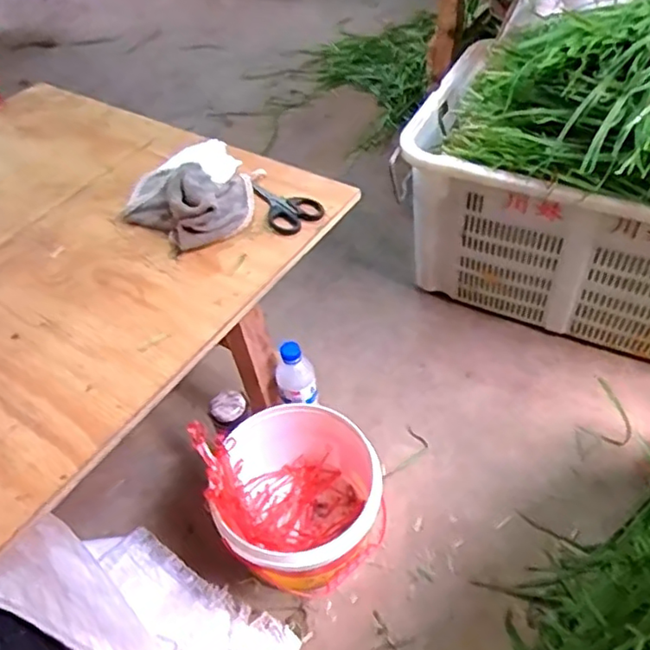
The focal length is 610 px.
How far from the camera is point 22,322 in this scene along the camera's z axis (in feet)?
1.98

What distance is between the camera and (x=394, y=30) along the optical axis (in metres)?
2.31

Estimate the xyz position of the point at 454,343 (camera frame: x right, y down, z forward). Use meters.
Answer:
(0.263, 0.038, 1.246)

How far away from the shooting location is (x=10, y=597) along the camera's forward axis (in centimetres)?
52.9

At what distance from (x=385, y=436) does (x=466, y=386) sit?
19.1 cm

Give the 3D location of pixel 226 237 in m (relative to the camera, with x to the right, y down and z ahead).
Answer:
(-0.110, -0.097, 0.676)

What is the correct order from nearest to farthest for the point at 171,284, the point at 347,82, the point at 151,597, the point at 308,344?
the point at 171,284 → the point at 151,597 → the point at 308,344 → the point at 347,82

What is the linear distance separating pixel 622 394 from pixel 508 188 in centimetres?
43.9

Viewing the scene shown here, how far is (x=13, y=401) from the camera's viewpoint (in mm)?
548

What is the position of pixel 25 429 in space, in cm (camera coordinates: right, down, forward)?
(-26.0, 9.0, 53.0)

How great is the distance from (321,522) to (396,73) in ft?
5.12

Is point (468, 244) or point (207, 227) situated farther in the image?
point (468, 244)

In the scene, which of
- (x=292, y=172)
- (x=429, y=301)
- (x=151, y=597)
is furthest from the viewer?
(x=429, y=301)

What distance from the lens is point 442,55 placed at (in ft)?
5.60

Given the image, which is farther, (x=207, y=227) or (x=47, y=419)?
(x=207, y=227)

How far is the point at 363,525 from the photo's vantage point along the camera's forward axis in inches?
31.96

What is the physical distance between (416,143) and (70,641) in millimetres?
876

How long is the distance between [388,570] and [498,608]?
0.17m

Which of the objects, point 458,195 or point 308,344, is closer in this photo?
point 458,195

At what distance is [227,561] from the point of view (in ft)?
3.09

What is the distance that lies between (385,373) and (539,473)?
1.112 ft

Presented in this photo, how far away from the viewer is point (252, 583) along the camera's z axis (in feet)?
3.03

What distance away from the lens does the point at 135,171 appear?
78.4cm
